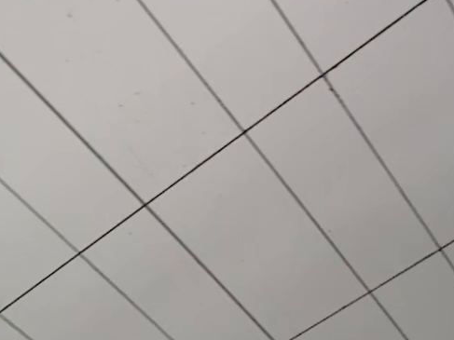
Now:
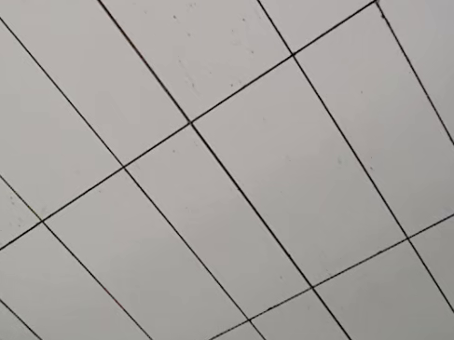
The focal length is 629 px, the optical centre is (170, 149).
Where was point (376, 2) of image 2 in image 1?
[323, 76]
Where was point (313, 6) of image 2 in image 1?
[261, 85]
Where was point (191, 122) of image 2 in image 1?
[146, 204]
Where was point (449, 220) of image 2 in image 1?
[408, 271]
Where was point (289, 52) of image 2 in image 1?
[240, 130]
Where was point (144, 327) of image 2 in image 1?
out of view
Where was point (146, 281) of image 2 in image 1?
out of view
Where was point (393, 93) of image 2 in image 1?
[346, 160]
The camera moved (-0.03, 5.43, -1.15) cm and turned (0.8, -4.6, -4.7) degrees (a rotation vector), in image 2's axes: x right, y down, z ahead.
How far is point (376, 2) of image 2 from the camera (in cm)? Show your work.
Same point in image 1: (323, 76)
Lens distortion: small, but non-square pixels can throw off triangulation
Estimated depth ≈ 36.7 cm
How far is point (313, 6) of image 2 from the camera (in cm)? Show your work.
Same point in image 1: (261, 85)
Lens distortion: small, but non-square pixels can throw off triangulation
Estimated depth ≈ 37.0 cm
